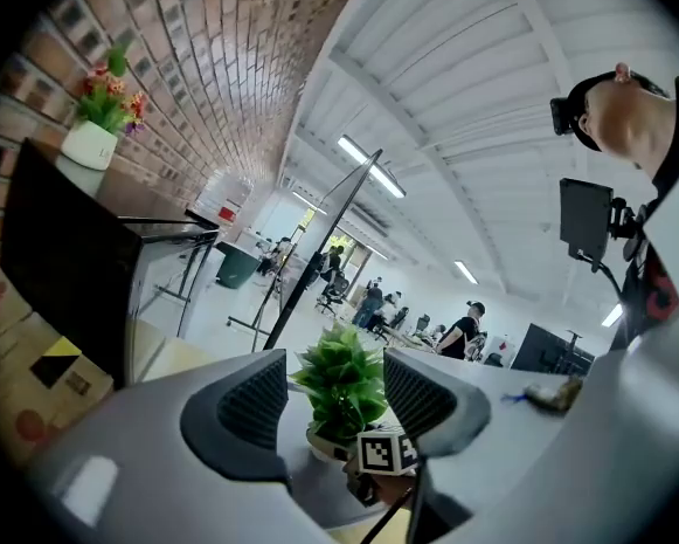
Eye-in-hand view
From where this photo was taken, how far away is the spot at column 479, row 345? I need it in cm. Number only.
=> 169.8
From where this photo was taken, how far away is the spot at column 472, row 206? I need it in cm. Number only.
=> 204.9
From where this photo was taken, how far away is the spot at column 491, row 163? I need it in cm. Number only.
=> 129.3
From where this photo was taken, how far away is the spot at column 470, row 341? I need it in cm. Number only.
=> 175.9
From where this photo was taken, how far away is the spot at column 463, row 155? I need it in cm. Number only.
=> 144.9
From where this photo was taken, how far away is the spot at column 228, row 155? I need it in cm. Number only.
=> 97.3
